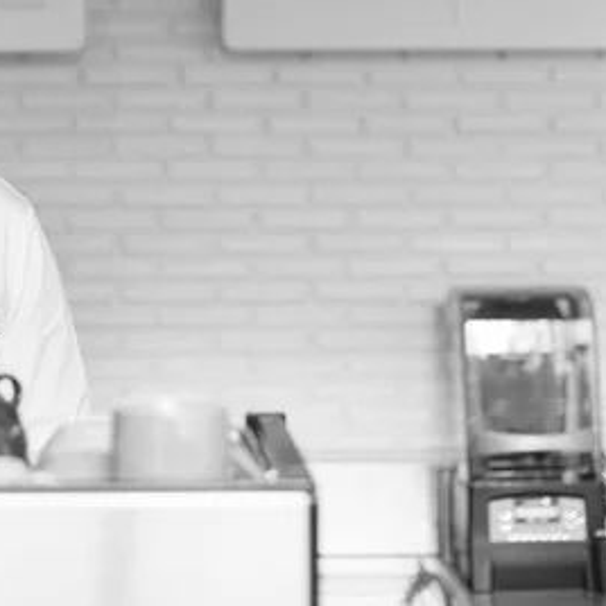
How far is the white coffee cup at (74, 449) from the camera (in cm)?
166.8
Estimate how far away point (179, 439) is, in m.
1.51
